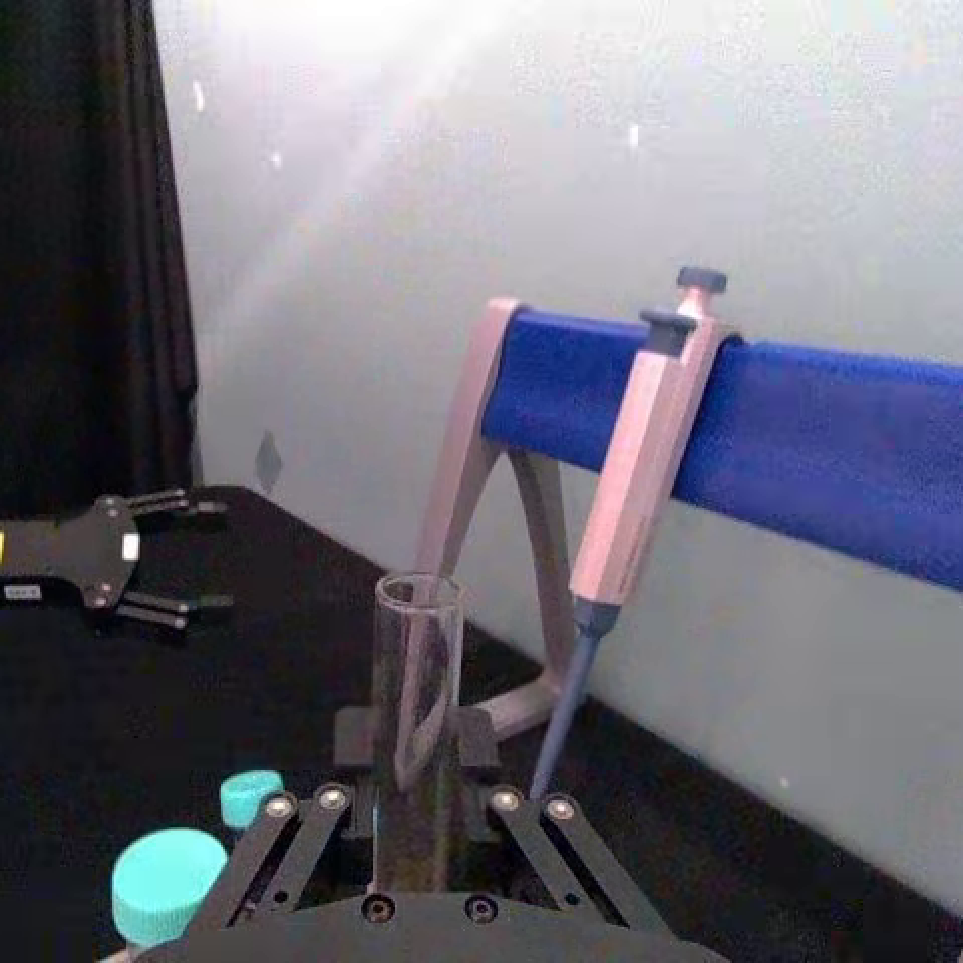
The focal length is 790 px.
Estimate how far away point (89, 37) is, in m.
0.922
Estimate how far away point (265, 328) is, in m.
0.867
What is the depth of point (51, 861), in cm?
39.6
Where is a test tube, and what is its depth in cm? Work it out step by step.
Location: (432, 620)
Edges: (374, 732), (454, 732)
Size in the image = 454 - 374 = 80 px
Actual size ≈ 1.4 cm
Distance = focal length · actual size / size in the image = 790 · 1.4 / 80 = 13.8 cm
